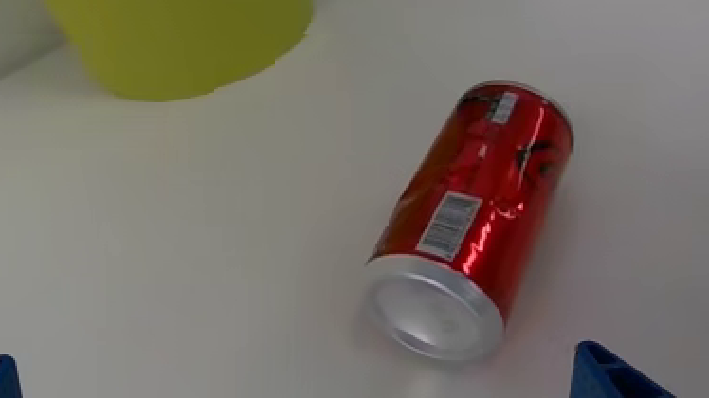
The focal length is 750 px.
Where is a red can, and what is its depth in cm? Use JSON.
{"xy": [452, 262], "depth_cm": 24.3}
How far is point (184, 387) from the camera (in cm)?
29.0
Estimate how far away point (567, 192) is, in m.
0.320
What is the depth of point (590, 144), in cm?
33.7
